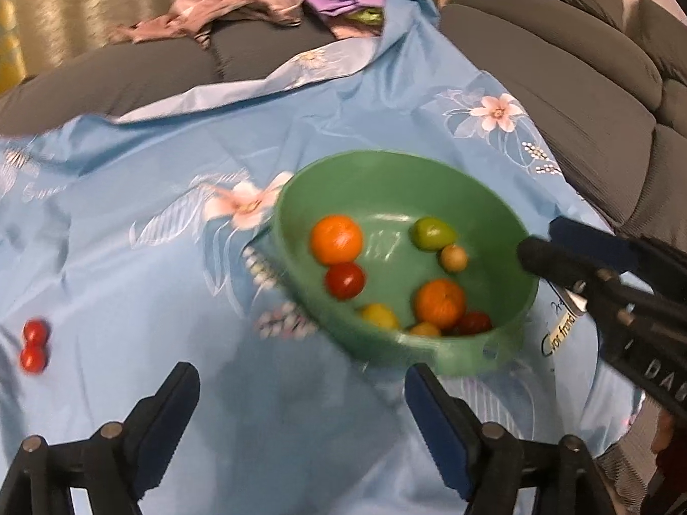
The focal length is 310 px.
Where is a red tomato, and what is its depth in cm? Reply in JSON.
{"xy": [345, 280], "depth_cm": 24.5}
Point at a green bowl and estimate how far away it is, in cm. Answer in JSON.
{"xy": [385, 190], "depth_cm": 29.1}
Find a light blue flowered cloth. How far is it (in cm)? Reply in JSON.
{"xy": [303, 494], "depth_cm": 15.0}
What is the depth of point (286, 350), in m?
0.202
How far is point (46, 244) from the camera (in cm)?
26.1
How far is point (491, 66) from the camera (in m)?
0.478
